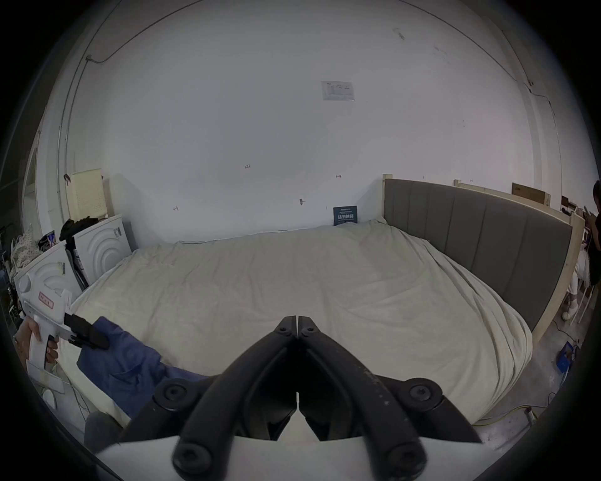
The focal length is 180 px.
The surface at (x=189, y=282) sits 24.6 inches from the camera.
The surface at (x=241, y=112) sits 37.8 inches from the camera.
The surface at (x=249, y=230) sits 49.1 inches from the camera.
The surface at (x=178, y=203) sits 45.0 inches from the camera.
